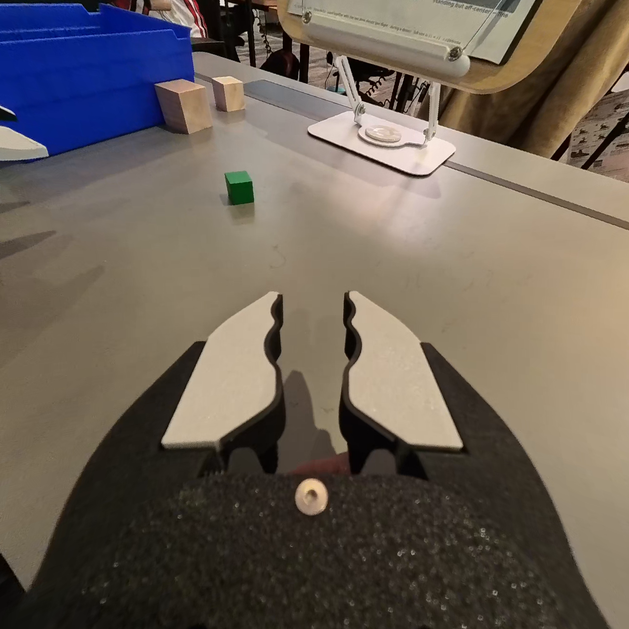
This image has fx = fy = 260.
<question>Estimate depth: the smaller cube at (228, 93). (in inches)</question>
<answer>18.0 in.</answer>
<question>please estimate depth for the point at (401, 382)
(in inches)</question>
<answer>3.1 in.</answer>
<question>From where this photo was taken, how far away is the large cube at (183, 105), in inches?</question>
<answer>15.0 in.</answer>
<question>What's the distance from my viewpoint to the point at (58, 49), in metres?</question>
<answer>0.285 m.</answer>
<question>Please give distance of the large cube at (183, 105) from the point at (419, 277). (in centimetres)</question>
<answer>41.2 cm.</answer>
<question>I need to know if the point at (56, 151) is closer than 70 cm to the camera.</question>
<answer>Yes.</answer>
